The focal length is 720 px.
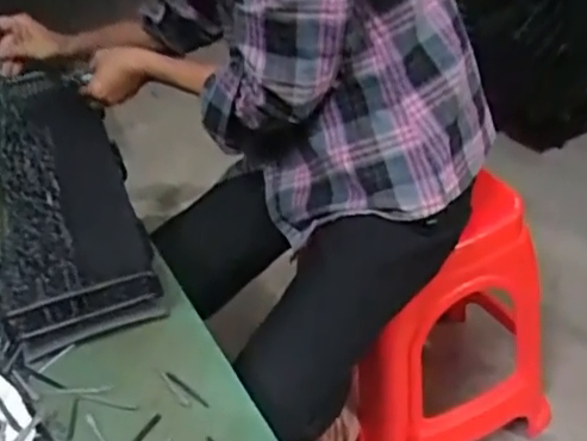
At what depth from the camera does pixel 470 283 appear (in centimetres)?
108.6

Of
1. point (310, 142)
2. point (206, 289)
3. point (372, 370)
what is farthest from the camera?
point (206, 289)

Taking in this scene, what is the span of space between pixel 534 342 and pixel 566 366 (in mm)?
287

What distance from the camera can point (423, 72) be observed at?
934 mm

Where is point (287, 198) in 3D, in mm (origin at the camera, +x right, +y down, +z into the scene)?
(-8, -32, 1034)

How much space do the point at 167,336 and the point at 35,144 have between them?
1.216 ft

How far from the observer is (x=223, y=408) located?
0.65m

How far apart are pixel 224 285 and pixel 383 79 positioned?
512 millimetres

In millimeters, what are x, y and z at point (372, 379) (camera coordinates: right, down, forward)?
(126, 255, 1137)

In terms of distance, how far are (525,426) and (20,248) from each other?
0.95 meters

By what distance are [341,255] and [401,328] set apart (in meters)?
0.18

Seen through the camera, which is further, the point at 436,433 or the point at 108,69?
the point at 436,433

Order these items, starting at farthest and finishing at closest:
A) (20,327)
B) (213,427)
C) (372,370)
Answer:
(372,370)
(20,327)
(213,427)

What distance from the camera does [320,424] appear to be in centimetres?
93.6

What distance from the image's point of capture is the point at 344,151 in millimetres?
951

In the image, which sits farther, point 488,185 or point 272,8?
point 488,185

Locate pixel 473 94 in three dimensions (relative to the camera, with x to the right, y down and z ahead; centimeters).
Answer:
(25.0, -17.5, 98.4)

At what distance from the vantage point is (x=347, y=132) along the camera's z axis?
96.4cm

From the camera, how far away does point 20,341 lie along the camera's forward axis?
74.1 centimetres

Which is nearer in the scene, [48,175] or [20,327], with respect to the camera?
[20,327]

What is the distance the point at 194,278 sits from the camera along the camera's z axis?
126.2 centimetres

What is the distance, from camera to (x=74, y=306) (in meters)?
0.74

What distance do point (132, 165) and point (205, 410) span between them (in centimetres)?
216.6
